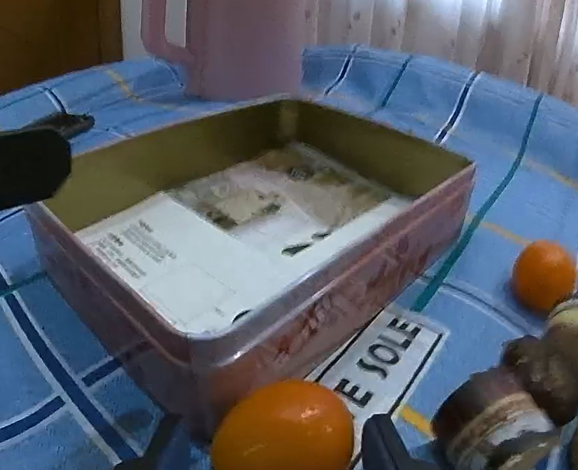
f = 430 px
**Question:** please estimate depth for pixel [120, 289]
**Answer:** About 119 millimetres

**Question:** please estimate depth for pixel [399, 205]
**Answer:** About 263 millimetres

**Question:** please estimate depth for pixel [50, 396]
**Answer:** About 133 millimetres

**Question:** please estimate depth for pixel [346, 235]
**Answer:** About 231 millimetres

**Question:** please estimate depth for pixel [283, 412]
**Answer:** About 105 millimetres

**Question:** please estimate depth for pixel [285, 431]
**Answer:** About 101 millimetres

